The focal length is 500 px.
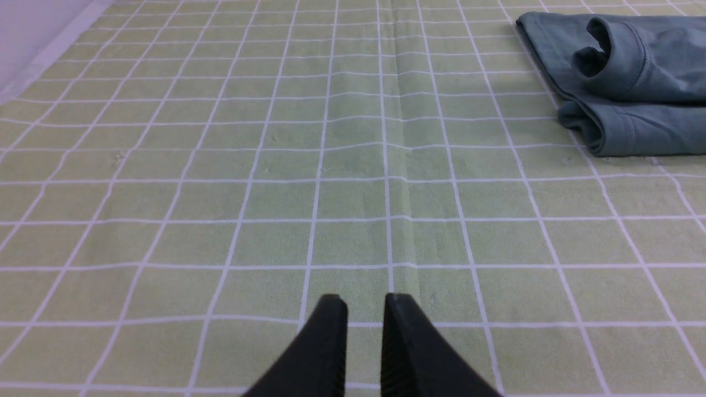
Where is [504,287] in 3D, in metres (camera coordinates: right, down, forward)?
(0.080, 0.044, 0.266)

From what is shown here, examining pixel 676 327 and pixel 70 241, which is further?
pixel 70 241

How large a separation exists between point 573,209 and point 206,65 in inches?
13.52

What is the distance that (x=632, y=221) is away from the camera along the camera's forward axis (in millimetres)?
299

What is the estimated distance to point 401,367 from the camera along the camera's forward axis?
8.8 centimetres

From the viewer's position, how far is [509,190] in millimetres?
323

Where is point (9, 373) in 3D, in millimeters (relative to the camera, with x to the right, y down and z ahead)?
(-164, 80, 236)

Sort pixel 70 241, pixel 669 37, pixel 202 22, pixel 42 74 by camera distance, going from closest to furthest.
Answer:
pixel 70 241
pixel 669 37
pixel 42 74
pixel 202 22

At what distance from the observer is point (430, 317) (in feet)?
0.832

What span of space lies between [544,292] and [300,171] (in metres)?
0.174

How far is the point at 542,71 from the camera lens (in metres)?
0.438

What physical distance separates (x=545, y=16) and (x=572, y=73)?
0.369ft

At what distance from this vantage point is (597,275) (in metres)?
0.270

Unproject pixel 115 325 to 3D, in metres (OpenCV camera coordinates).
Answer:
(-0.122, 0.062, 0.256)

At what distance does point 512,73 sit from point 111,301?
0.358m

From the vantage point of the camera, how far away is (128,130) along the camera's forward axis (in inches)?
15.33

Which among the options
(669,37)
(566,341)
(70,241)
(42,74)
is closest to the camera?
(566,341)

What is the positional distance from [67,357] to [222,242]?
0.096 m

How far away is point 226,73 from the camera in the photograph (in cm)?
45.3

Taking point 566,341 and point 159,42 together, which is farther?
point 159,42

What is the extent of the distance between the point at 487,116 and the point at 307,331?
32.8cm

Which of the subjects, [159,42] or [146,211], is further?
[159,42]

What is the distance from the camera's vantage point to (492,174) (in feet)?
1.103
